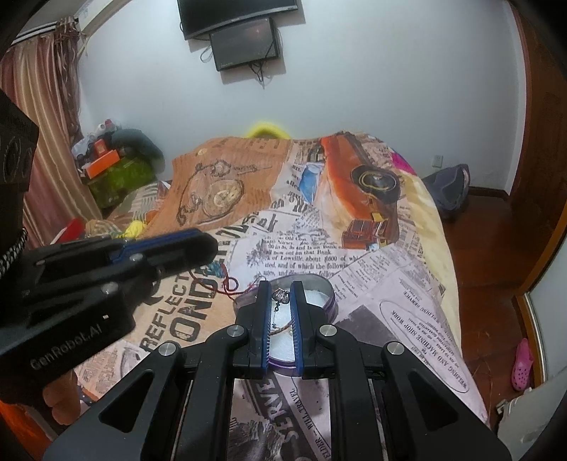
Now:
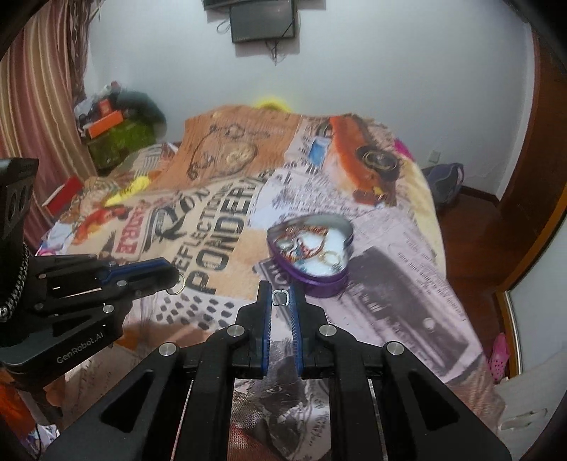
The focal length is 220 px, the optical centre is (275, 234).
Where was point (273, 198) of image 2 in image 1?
[248, 254]
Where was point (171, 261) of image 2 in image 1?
[146, 329]
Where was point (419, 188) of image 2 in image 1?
[423, 205]
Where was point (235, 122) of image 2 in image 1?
[220, 157]
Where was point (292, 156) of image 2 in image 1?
[279, 192]
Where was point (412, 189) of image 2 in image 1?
[415, 208]
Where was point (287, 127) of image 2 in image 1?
[276, 157]
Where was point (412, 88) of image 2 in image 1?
[405, 93]
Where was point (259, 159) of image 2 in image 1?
[246, 198]
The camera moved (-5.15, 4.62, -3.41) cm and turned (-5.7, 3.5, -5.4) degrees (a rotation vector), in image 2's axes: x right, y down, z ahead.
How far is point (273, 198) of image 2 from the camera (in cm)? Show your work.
In image 1: (248, 254)
Lens distortion: small
With the camera's turn undone = (248, 254) rotated by (5.7, -3.5, 5.4) degrees = (234, 229)
Shift in x = 234 - 273 = -39 px
Pixels from centre = 234 - 275 = -41 px
Depth = (focal length * move right - pixels from centre * move ahead) / shift = (220 * (-5.15) - (-41) * (-3.41)) / (-39) = (-1133 - 139.81) / (-39) = -1272.81 / (-39) = 32.6 cm
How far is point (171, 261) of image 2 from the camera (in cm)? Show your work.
In image 1: (146, 329)
Lens distortion: too large to triangulate
Depth by eye ~ 25.4 cm
